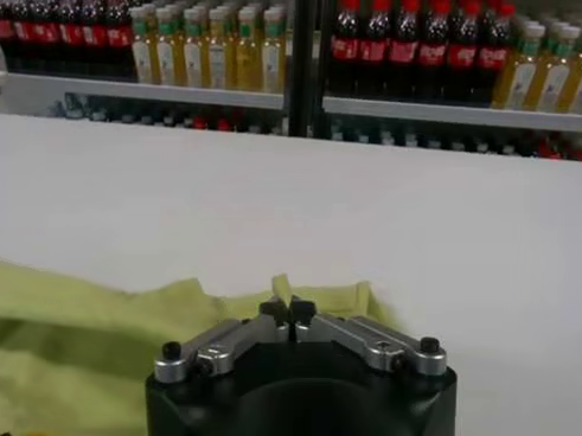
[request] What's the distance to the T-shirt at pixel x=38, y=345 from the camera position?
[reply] The camera is 25.8 centimeters from the T-shirt at pixel x=38, y=345.
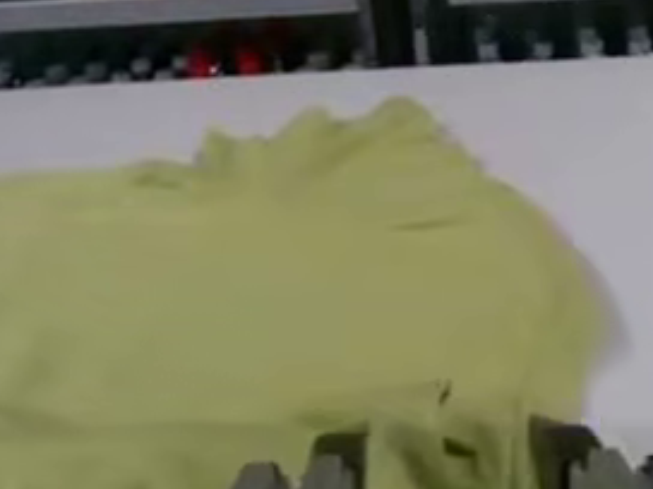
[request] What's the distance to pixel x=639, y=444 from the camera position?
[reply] The camera is 26.1 centimeters from pixel x=639, y=444.
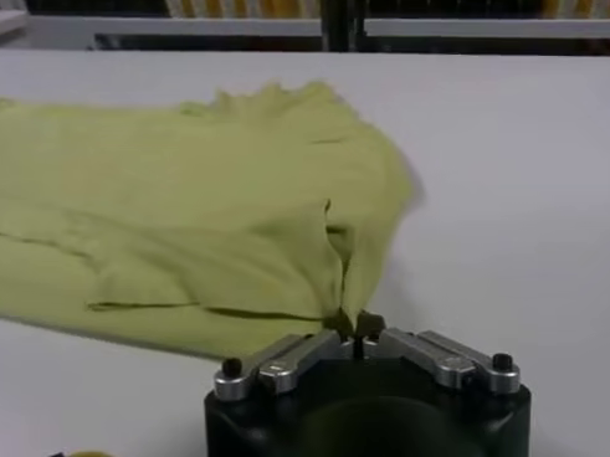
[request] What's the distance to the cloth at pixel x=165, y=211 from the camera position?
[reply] The camera is 32.8 centimeters from the cloth at pixel x=165, y=211.
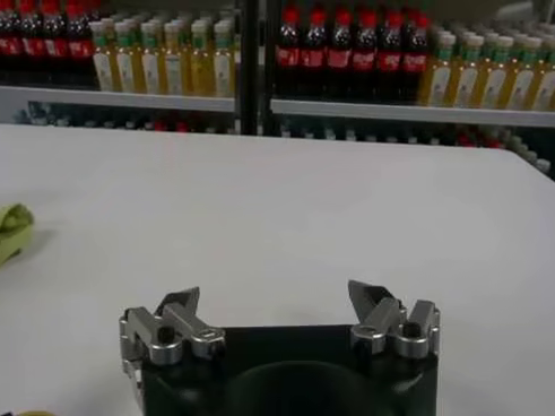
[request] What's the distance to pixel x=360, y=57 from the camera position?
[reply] The camera is 105.0 centimeters from pixel x=360, y=57.
